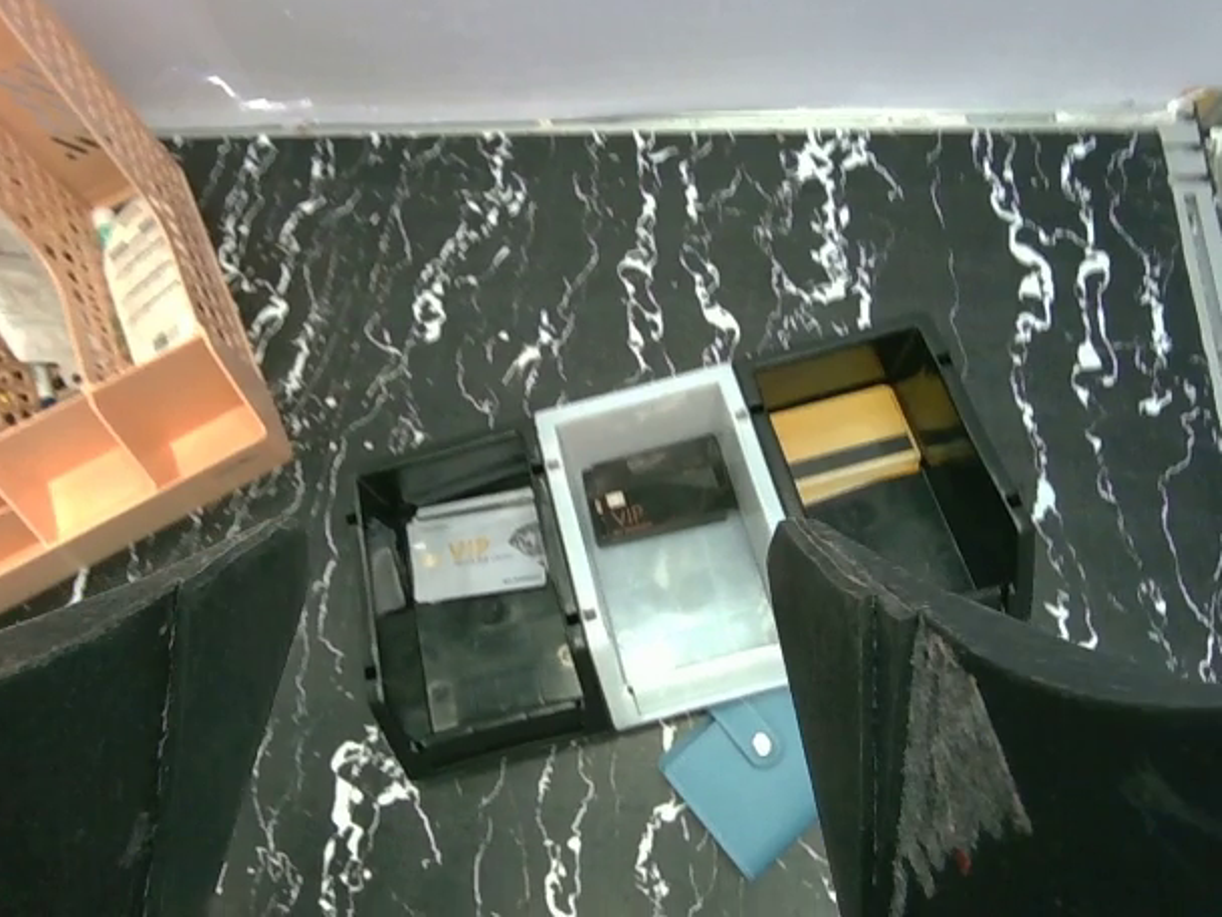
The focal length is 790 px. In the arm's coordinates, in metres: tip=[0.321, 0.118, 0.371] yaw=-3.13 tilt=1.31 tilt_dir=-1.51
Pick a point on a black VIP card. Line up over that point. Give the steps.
Black VIP card: at (666, 489)
Where the gripper would land: (649, 707)
Offset right in the picture ≈ 0.016 m
Offset up in the picture ≈ 0.138 m
Picture right, in the arm's axes = (cos(yaw), sin(yaw)) = (cos(-3.13), sin(-3.13)) = (-1.000, -0.012)
Picture up, in the arm's axes = (-sin(yaw), cos(yaw)) = (0.012, -1.000)
Move = offset right · picture right + offset up · picture up = 0.016 · (-1.000, -0.012) + 0.138 · (0.012, -1.000) = (-0.014, -0.138) m
New position = tip + move = (0.321, 0.118) + (-0.014, -0.138) = (0.307, -0.020) m
Length of the move = √((-0.014)² + (-0.138)²) = 0.139 m
Lined up to begin with (within 0.02 m)? 0.139 ≥ 0.02, so no
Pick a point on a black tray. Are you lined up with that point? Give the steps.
Black tray: at (951, 523)
Where the gripper would land: (649, 707)
Offset right in the picture ≈ 0.189 m
Offset up in the picture ≈ 0.105 m
Picture right, in the arm's axes = (cos(yaw), sin(yaw)) = (cos(-3.13), sin(-3.13)) = (-1.000, -0.012)
Picture up, in the arm's axes = (-sin(yaw), cos(yaw)) = (0.012, -1.000)
Move = offset right · picture right + offset up · picture up = 0.189 · (-1.000, -0.012) + 0.105 · (0.012, -1.000) = (-0.188, -0.107) m
New position = tip + move = (0.321, 0.118) + (-0.188, -0.107) = (0.133, 0.011) m
Length of the move = √((-0.188)² + (-0.107)²) = 0.216 m
Lined up (within 0.02 m)? 0.216 ≥ 0.02, so no
